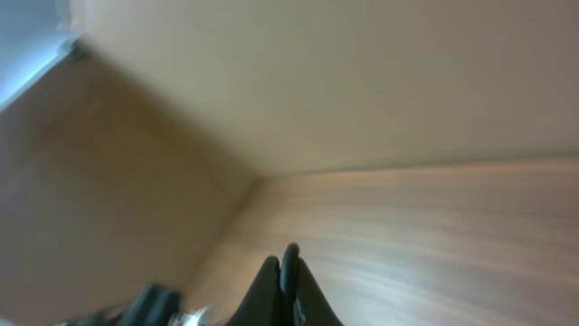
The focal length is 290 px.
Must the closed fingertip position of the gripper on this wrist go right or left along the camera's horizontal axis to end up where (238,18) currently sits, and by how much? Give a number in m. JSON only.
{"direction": "left", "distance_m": 0.085}

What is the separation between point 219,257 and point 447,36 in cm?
85.4

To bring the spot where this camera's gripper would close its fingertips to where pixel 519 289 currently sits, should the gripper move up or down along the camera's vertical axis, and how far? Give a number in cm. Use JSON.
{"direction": "down", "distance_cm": 11.3}

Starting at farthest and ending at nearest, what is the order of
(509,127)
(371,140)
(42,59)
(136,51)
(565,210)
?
1. (42,59)
2. (136,51)
3. (371,140)
4. (509,127)
5. (565,210)

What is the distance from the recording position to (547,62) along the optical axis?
1.071ft

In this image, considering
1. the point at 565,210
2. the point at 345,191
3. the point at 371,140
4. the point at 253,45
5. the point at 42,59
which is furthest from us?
the point at 42,59

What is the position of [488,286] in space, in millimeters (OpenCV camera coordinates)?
(252, 155, 362)

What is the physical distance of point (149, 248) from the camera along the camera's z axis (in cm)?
96.4

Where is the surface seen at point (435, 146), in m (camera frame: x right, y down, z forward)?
(0.270, -0.029, 0.528)

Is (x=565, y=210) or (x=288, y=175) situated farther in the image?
(x=288, y=175)

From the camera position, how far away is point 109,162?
0.94 meters

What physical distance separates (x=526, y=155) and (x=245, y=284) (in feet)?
2.10

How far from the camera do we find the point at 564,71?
1.069ft

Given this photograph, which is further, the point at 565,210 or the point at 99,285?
the point at 99,285

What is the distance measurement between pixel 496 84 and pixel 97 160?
103.2 cm

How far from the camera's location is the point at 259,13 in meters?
0.48

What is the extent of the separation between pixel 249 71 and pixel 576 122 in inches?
21.19

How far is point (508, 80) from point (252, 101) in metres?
0.51

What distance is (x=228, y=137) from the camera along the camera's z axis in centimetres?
98.1

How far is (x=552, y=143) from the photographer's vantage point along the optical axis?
40.7 centimetres

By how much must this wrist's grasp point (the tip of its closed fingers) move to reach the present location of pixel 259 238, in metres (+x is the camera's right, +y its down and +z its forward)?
(-0.078, 0.184, 0.746)

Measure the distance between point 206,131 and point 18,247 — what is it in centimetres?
62.3

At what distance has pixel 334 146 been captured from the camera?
2.303ft

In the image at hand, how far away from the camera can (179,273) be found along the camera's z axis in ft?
3.28

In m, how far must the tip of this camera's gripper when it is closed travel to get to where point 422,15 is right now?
0.38

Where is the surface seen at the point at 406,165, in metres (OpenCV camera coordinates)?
(0.246, 0.006, 0.601)
